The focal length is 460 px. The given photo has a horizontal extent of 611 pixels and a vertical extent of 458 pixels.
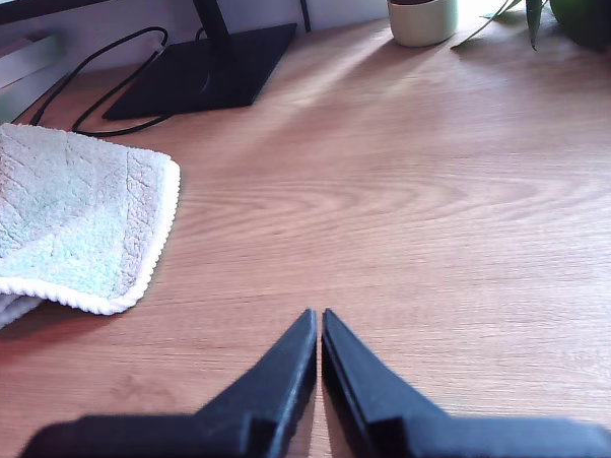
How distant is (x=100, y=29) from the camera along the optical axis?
1.981 ft

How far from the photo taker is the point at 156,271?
0.288 meters

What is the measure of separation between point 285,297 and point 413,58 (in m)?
0.259

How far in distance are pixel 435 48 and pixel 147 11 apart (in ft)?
1.223

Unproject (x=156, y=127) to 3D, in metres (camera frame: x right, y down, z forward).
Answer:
(-0.140, -0.096, 0.436)

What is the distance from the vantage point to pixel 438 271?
229 mm

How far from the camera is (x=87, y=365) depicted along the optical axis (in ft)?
0.813

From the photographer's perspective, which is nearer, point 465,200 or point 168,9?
point 465,200

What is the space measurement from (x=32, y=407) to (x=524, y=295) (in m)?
0.248

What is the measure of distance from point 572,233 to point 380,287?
97mm

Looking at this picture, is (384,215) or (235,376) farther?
(384,215)

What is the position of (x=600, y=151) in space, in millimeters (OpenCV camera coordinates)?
(165, -43, 256)

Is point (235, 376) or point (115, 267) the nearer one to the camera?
point (235, 376)

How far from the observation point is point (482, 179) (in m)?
0.267

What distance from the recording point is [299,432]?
98 mm

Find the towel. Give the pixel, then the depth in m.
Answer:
(67, 219), 0.308 m

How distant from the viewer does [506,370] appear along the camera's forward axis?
0.186 metres

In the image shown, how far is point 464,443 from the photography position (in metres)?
0.053
